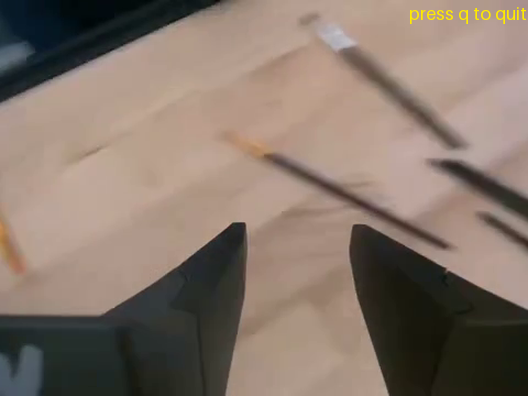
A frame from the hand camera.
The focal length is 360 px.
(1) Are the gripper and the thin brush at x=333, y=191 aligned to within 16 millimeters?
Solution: no
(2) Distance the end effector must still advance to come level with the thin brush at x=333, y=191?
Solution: about 121 millimeters
